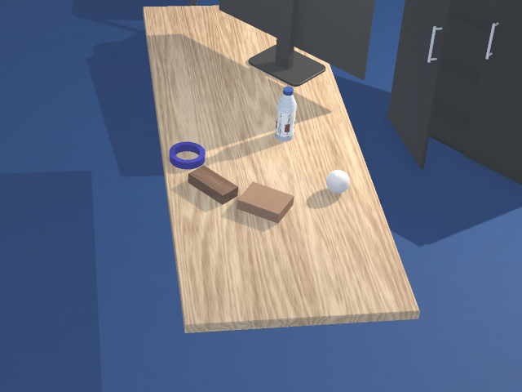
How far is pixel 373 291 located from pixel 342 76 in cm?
237.9

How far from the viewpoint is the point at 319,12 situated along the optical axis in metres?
3.571

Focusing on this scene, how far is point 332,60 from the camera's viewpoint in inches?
142.61

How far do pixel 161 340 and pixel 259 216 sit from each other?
83.3 cm

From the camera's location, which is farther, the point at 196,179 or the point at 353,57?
the point at 353,57

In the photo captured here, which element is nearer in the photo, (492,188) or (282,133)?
(282,133)

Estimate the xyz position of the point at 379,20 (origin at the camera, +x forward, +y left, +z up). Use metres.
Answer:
(5.599, -0.583, 0.859)

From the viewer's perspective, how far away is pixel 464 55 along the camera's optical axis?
15.596ft

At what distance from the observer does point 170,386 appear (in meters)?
3.620

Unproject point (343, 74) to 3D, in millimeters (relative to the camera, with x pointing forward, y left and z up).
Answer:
(5179, -376, 550)

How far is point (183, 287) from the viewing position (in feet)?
9.495

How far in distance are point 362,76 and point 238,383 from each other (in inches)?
41.35

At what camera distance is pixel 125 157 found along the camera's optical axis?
4.580m

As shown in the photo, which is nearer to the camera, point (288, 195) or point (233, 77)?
point (288, 195)

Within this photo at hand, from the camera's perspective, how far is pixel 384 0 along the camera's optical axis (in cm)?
577.1

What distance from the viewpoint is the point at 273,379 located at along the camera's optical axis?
367.0 centimetres

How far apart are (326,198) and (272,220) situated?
194 millimetres
